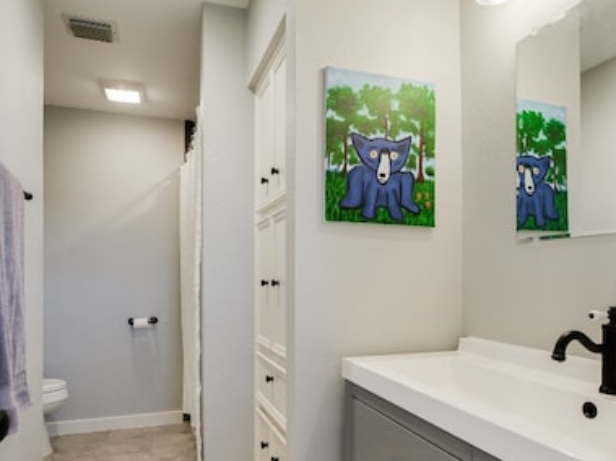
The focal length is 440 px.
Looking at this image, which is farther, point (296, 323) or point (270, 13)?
point (270, 13)

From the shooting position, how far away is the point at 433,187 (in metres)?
1.67

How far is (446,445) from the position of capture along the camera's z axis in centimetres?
97

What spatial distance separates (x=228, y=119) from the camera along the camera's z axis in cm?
237

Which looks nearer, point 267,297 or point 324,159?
point 324,159

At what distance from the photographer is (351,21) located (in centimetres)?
164

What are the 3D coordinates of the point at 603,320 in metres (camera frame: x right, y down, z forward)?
(0.75, 0.23, 1.09)

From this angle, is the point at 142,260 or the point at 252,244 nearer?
the point at 252,244

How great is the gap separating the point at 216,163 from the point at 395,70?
104 cm

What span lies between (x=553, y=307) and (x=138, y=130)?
3.48 m

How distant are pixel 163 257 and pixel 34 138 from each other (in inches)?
73.2

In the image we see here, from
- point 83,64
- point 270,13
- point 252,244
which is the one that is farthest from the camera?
point 83,64

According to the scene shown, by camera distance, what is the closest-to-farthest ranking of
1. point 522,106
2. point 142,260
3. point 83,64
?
point 522,106, point 83,64, point 142,260

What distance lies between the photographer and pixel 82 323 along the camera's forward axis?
350 centimetres

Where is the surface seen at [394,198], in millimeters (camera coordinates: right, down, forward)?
(310, -107, 1603)

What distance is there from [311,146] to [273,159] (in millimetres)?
502

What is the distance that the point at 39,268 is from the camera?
205 centimetres

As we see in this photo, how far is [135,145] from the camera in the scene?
3792 millimetres

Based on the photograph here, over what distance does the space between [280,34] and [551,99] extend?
105 cm

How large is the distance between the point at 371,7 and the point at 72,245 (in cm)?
299

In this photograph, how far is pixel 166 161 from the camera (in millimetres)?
3860

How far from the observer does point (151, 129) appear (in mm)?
3851

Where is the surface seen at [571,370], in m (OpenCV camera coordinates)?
(0.74, 0.40, 1.20)
